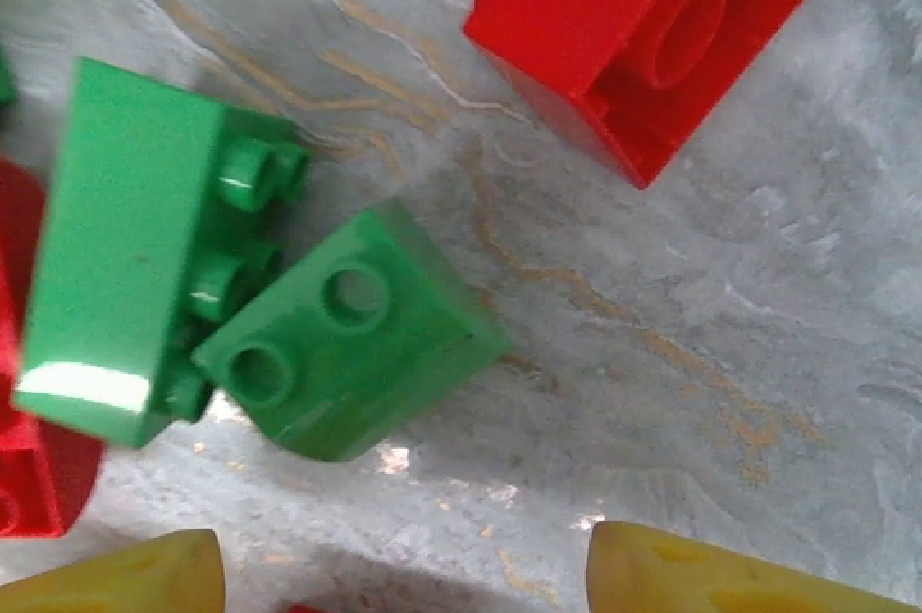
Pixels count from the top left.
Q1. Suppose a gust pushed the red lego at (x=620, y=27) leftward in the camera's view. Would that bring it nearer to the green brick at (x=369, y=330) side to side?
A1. yes

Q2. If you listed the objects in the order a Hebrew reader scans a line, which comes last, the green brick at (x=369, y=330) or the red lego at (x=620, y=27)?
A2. the green brick

